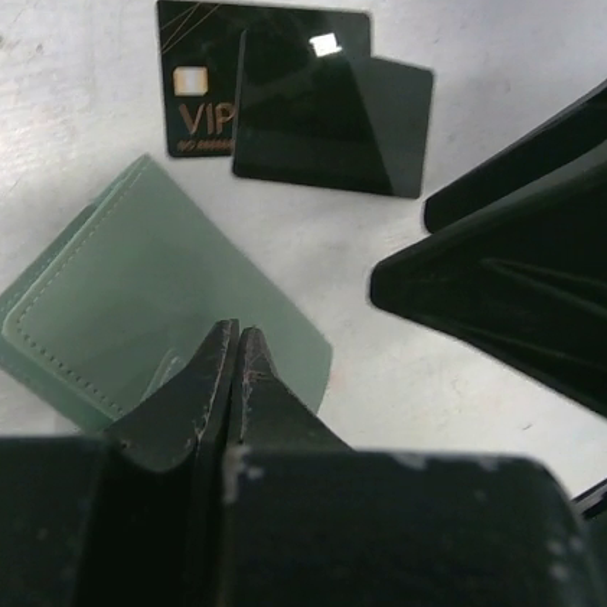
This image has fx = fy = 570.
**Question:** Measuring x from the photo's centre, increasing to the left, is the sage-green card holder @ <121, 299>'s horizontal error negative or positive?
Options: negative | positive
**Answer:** positive

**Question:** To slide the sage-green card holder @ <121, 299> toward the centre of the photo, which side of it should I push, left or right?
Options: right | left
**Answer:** left

